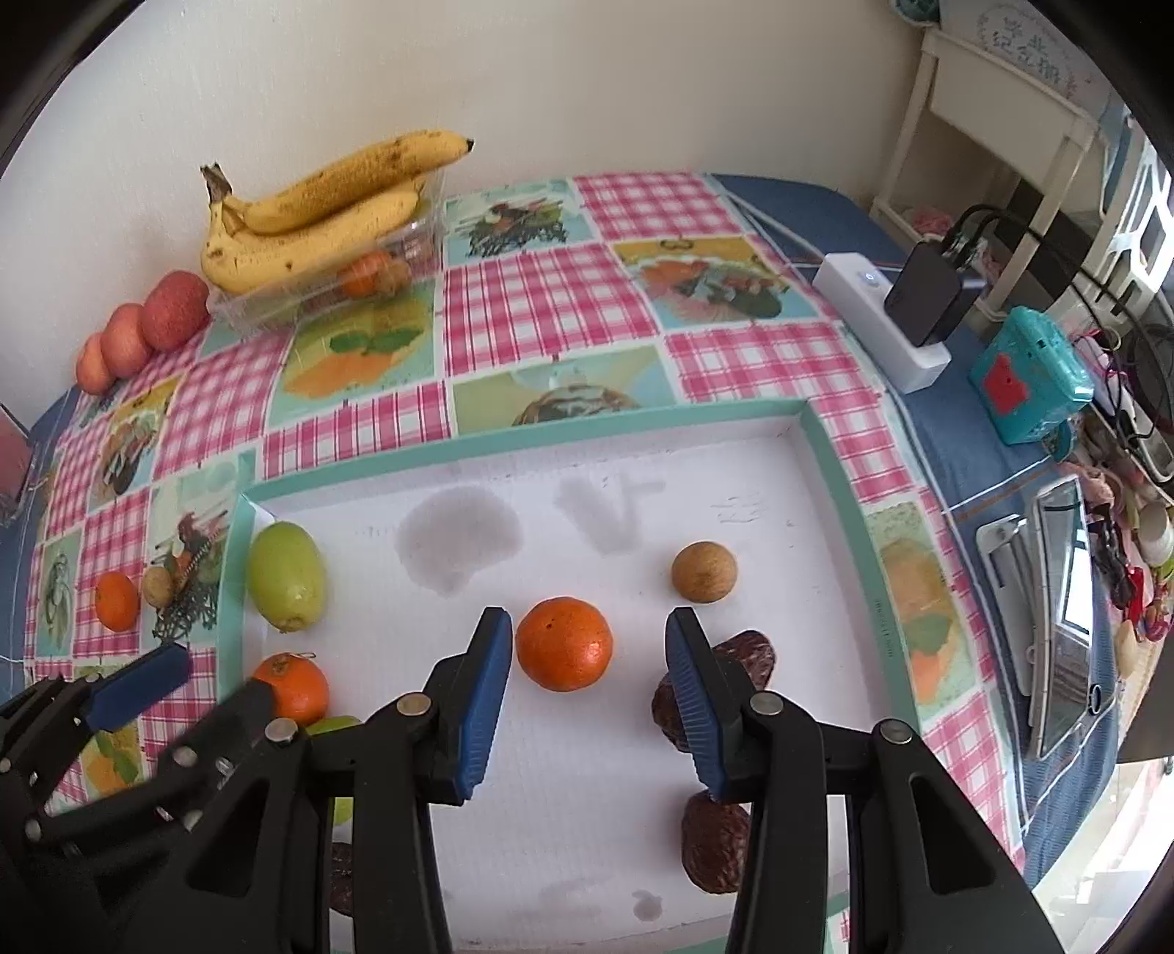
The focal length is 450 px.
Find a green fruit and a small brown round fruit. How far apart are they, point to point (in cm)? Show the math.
Green fruit: at (287, 574), depth ≈ 15.5 cm
Small brown round fruit: at (703, 568), depth ≈ 16.7 cm
Offset across the image ≈ 16.8 cm
Depth offset = 16.7 − 15.5 = 1.2 cm
Total distance = √(offset across the image² + depth offset²) = √(16.8² + 1.2²) = 16.8 cm
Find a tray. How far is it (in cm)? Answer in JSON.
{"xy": [564, 853], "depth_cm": 13.9}
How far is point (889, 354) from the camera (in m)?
0.235
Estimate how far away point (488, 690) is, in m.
0.087
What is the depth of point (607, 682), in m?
0.170
